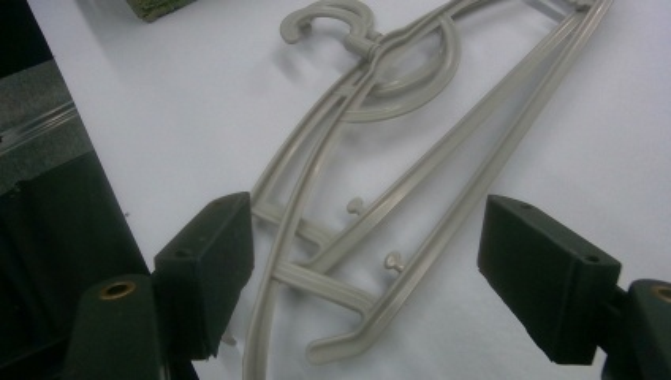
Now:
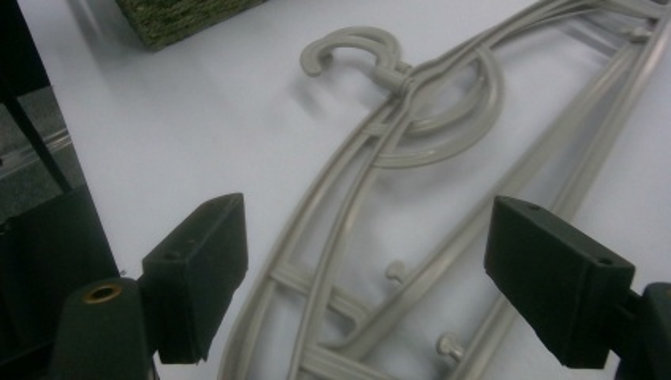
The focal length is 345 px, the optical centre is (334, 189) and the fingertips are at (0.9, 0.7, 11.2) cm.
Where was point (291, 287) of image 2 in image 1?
[268, 220]
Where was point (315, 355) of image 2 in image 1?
[285, 269]
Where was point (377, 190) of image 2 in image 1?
[343, 141]
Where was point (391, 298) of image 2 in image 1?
[350, 227]
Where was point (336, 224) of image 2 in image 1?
[306, 168]
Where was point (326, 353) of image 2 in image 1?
[295, 268]
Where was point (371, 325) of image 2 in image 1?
[332, 248]
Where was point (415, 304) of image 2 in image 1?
[369, 231]
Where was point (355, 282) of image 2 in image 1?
[321, 215]
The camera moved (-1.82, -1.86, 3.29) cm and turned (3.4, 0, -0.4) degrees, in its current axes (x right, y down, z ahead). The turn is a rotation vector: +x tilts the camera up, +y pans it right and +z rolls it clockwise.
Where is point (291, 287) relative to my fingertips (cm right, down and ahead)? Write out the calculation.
Match in image 1: (268, 220)
Lens distortion: small
Corrected for the turn = (268, 220) rotated by (-3.4, 0, 0.4) degrees = (267, 240)
Parallax in y = 240 - 287 = -47 px
Pixels from centre = 240 - 189 = 51 px
Depth = (focal length * move down - pixels from centre * move ahead) / parallax = (345 * (-1.86) - 51 * 3.29) / (-47) = (-641.7 - 167.79) / (-47) = -809.49 / (-47) = 17.2 cm
Right of the camera = (x - centre x) * depth / focal length = (291 - 334) * 17.2 / 345 = -2.1 cm
Down from the camera = (y - centre y) * depth / focal length = (287 - 189) * 17.2 / 345 = 4.9 cm
Offset = (right, down, depth) - fingertips = (-2.1, 4.9, 17.2) - (0.9, 0.7, 11.2) = (-3.0, 4.2, 6.0) cm
Is that point where the fingertips would close? no
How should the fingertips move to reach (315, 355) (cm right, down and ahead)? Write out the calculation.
Match in image 1: (285, 269)
Lens distortion: small
Corrected for the turn = (285, 269) rotated by (-3.4, 0, 0.4) degrees = (284, 291)
Parallax in y = 291 - 355 = -64 px
Pixels from centre = 291 - 189 = 102 px
Depth = (focal length * move down - pixels from centre * move ahead) / parallax = (345 * (-1.86) - 102 * 3.29) / (-64) = (-641.7 - 335.58) / (-64) = -977.28 / (-64) = 15.3 cm
Right of the camera = (x - centre x) * depth / focal length = (315 - 334) * 15.3 / 345 = -0.8 cm
Down from the camera = (y - centre y) * depth / focal length = (355 - 189) * 15.3 / 345 = 7.4 cm
Offset = (right, down, depth) - fingertips = (-0.8, 7.4, 15.3) - (0.9, 0.7, 11.2) = (-1.7, 6.7, 4.1) cm
Is that point where the fingertips would close? no
